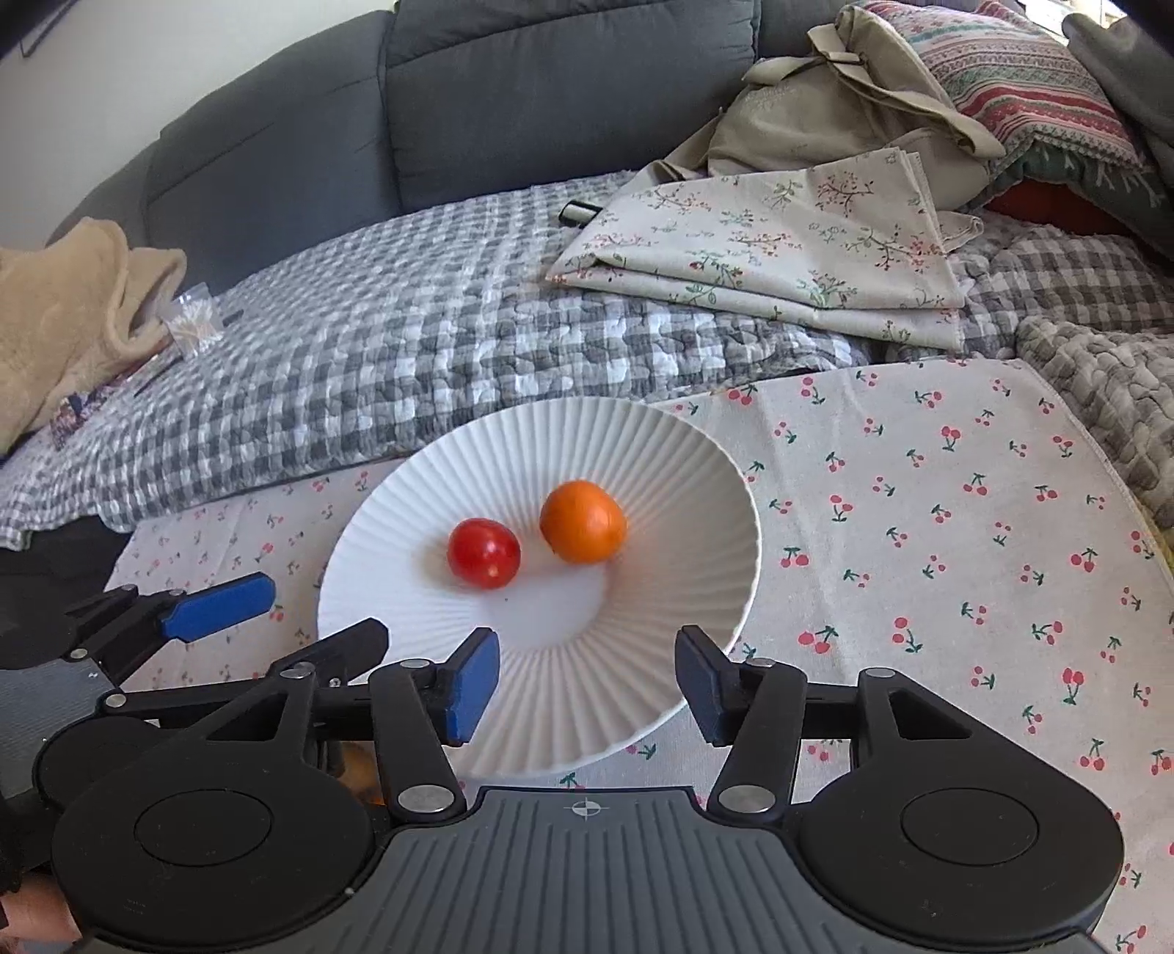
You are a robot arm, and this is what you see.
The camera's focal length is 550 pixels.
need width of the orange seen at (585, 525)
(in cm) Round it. 4 centimetres
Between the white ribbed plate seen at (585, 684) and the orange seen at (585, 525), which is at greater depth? the orange
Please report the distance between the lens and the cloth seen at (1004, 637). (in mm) 194 millimetres
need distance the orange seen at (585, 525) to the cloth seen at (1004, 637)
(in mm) 212 millimetres
